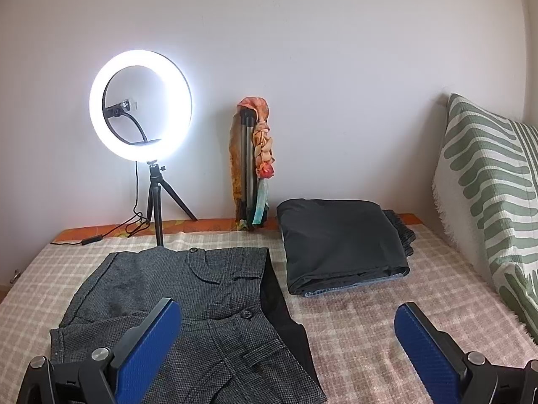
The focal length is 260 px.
Between the bed at pixel column 367, row 337 and the green-and-white patterned pillow at pixel column 498, row 186, the one closer to the camera is the bed.
The breadth of the folded dark garment at pixel column 338, row 245 is about 22.9 centimetres.
In the comparison between the folded tripod at pixel column 246, row 169 and the folded dark garment at pixel column 338, row 245, the closer to the camera is the folded dark garment.
